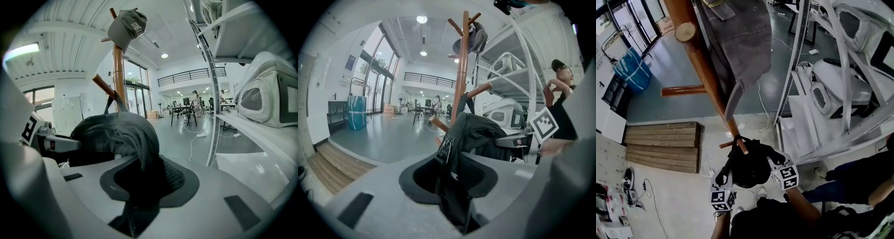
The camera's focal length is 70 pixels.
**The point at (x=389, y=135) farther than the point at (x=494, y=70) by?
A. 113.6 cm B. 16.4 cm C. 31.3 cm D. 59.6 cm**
A

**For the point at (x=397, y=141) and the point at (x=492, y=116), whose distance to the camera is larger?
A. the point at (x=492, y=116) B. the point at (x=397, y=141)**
B

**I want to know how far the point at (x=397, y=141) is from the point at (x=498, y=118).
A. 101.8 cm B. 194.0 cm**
B

